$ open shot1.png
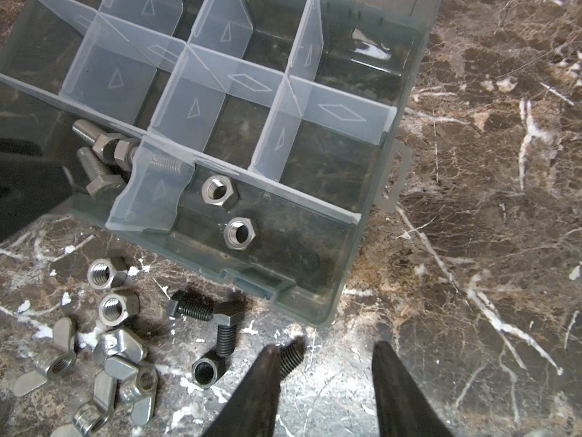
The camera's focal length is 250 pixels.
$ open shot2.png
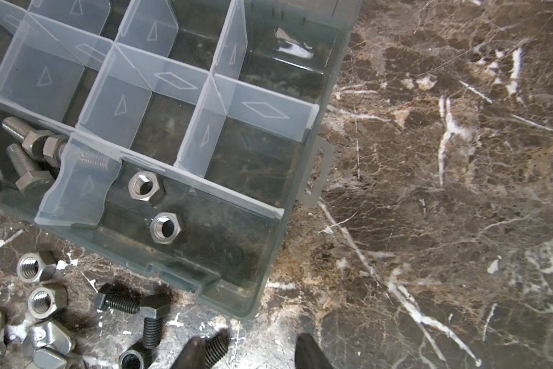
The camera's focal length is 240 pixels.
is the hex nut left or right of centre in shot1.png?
left
